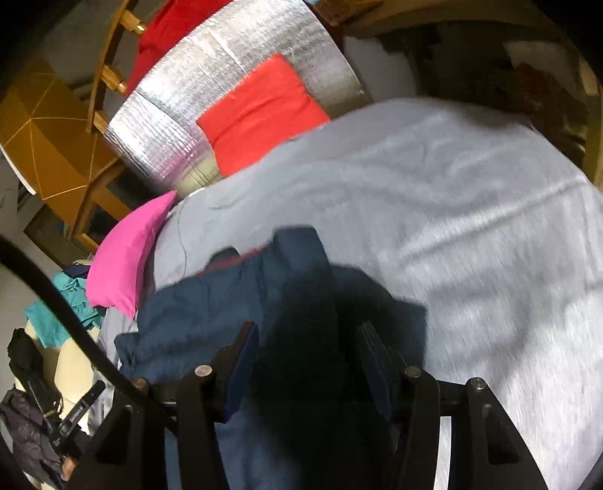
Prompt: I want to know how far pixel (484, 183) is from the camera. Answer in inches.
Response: Roughly 7.5 in.

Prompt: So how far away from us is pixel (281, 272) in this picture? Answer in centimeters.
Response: Approximately 19.7 cm.

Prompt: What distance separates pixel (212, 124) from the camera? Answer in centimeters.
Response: It's 68.4 cm away.

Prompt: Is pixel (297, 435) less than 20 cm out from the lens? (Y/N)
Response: Y.

